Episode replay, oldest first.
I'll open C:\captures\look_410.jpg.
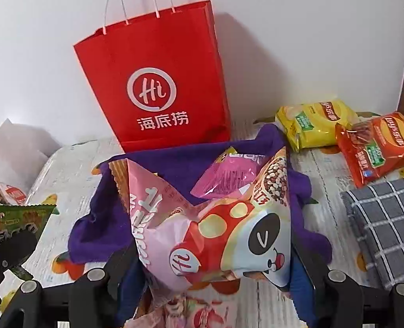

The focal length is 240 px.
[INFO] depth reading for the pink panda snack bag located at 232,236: 7.5 cm
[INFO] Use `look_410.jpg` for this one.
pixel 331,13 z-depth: 36.3 cm
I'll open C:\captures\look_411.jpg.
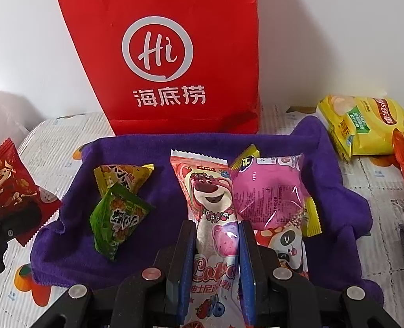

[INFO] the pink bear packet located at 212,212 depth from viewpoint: 11.4 cm
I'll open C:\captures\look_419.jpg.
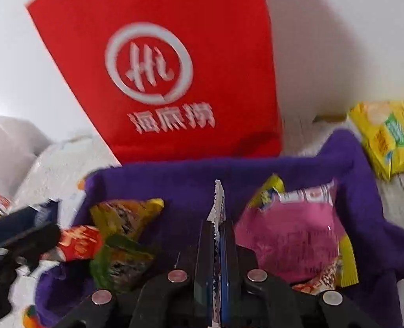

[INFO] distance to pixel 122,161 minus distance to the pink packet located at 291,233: 15.4 cm
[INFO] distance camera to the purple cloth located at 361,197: 19.1 cm
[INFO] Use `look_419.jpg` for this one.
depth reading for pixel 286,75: 31.1 cm
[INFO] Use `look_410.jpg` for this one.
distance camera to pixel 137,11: 39.5 cm
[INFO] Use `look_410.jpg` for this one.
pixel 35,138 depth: 61.1 cm
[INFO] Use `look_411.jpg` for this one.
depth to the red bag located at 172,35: 23.1 cm
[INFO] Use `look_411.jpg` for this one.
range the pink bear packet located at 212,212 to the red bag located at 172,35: 20.2 cm
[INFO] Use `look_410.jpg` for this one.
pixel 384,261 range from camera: 21.4 cm
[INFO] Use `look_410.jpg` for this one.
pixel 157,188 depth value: 9.7 cm
